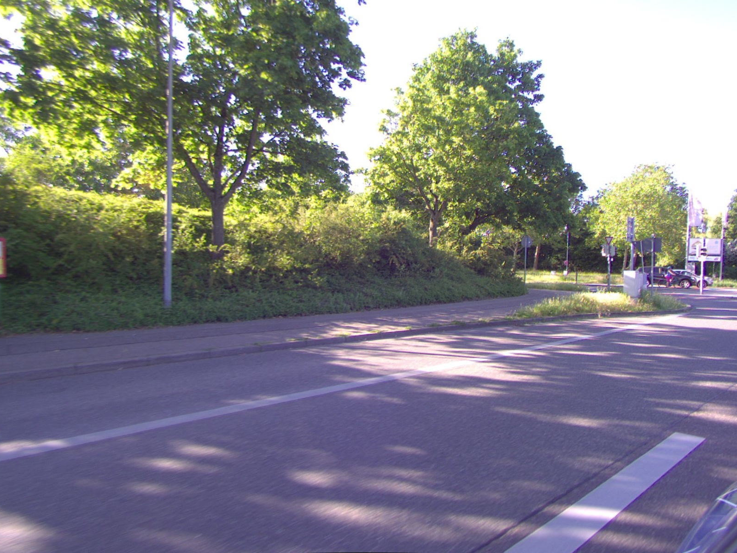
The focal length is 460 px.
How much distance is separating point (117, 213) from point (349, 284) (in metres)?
7.08

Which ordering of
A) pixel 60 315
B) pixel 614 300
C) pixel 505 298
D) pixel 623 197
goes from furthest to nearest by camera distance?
1. pixel 623 197
2. pixel 505 298
3. pixel 614 300
4. pixel 60 315

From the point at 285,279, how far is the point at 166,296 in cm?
347

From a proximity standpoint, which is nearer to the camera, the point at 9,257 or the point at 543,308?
the point at 9,257

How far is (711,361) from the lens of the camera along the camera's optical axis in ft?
25.5

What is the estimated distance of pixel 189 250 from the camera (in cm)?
1310

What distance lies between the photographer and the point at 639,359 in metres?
8.06

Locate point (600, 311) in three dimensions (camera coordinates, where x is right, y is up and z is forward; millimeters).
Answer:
(7810, -1147, 15480)

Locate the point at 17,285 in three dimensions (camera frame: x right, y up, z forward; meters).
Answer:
(-7.99, -0.21, 10.32)

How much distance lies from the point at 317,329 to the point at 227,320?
2.45 meters

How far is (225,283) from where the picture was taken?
1283 cm

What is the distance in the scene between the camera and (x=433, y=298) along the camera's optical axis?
16.8 meters

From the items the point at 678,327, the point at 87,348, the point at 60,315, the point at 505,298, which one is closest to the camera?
the point at 87,348

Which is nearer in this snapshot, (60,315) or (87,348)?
(87,348)

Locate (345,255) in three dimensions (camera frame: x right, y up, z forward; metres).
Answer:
(-0.81, 0.69, 16.05)

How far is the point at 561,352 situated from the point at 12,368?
29.2 feet

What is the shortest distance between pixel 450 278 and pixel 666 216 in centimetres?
5228

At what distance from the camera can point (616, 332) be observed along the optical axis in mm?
11410

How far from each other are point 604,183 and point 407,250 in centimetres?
6965

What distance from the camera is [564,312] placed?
49.4ft

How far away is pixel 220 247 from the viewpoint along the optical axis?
13.4m

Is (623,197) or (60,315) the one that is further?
(623,197)

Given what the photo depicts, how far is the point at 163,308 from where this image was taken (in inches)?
419
